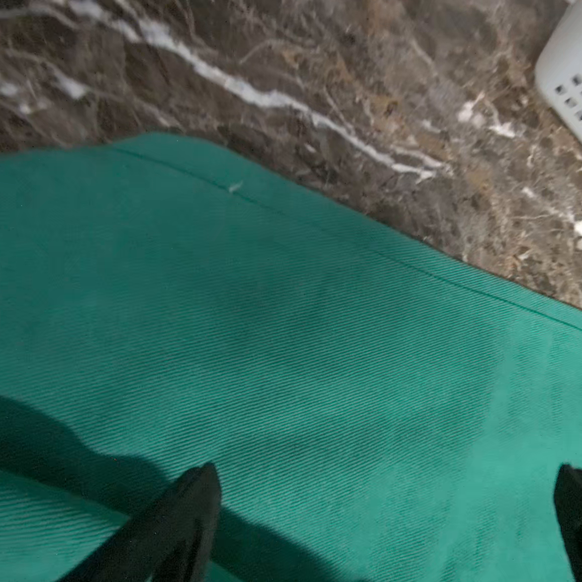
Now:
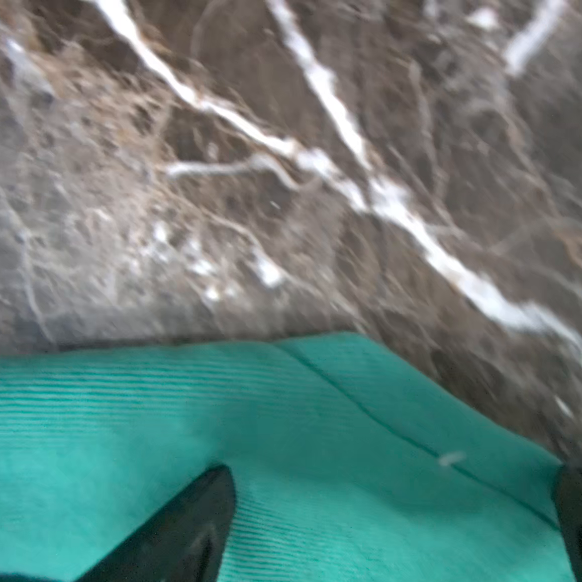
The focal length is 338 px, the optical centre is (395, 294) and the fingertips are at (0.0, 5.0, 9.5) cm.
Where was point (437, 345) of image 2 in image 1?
[220, 123]
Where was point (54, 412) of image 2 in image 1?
out of view
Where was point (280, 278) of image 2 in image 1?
[85, 92]
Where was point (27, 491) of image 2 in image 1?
out of view
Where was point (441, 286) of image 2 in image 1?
[212, 87]
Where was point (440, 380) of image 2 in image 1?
[229, 144]
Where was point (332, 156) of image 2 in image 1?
[102, 4]
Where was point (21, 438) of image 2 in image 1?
out of view
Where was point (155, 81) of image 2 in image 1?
out of view
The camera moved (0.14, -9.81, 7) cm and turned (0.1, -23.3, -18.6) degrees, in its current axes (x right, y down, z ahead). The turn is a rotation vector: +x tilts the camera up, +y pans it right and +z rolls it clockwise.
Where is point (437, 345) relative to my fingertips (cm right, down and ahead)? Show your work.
Match in image 1: (220, 123)
Lens distortion: small, but non-square pixels can throw off triangulation
Depth by eye ≈ 9.9 cm
Right of the camera = (x - centre x) * depth / focal length = (437 - 395) * 9.9 / 338 = 1.2 cm
Down from the camera = (y - centre y) * depth / focal length = (345 - 294) * 9.9 / 338 = 1.5 cm
From the fingertips = (right, down, depth) - fingertips = (1.2, 1.5, 9.9) - (0.0, 5.0, 9.5) = (1.2, -3.5, 0.4) cm
Between the fingers? no
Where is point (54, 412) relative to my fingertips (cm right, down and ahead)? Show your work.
Match in image 1: out of view, so can't triangulate
Depth by eye ≈ 9.0 cm
Right of the camera ≈ -9.2 cm
Down from the camera ≈ 3.0 cm
From the fingertips = (right, down, depth) - fingertips = (-9.2, 3.0, 9.0) - (0.0, 5.0, 9.5) = (-9.2, -2.0, -0.5) cm
Between the fingers? no
